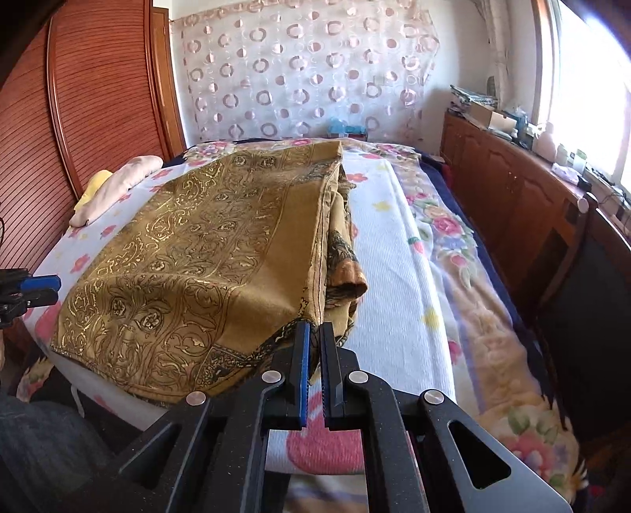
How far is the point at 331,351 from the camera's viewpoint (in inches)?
3.84

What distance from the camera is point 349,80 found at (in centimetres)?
150.6

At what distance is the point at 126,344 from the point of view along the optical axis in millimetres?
140

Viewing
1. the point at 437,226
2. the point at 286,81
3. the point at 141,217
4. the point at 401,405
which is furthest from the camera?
the point at 286,81

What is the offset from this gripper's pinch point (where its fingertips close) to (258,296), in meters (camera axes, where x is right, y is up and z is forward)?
(-0.038, 0.019, 0.026)

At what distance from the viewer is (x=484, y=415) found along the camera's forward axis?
0.978 feet

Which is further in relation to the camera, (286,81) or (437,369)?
(286,81)

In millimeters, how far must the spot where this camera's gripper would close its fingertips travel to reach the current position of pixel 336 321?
26

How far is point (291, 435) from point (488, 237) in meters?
1.481

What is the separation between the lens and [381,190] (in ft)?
1.015

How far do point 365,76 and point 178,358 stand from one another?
212.3cm

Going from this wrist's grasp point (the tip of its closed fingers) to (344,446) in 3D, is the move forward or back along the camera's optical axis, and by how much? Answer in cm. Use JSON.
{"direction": "back", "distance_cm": 2.0}

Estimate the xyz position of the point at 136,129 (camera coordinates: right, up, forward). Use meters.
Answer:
(-0.945, 0.741, 0.871)

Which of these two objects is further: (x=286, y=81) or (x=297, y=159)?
(x=286, y=81)

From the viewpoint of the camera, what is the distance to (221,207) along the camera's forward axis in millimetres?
282

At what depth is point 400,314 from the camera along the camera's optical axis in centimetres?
17.1

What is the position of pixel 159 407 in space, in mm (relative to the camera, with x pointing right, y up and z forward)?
(-110, -98, 126)

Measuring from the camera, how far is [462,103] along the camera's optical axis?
122.3 centimetres

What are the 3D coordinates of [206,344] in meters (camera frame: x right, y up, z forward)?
(-0.072, -0.050, 0.145)

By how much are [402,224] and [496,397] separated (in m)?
0.389

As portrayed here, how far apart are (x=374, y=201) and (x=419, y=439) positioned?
0.895 ft

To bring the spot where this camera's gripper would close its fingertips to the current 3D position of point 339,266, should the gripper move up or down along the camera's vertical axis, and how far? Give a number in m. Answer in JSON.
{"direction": "up", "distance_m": 0.038}

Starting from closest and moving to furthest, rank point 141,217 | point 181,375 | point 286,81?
point 181,375 < point 141,217 < point 286,81

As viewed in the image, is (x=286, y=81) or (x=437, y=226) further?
(x=286, y=81)

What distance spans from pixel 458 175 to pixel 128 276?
6.341ft

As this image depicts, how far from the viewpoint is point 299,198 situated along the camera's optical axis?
25.6cm

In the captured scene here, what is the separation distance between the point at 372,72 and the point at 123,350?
214.6 cm
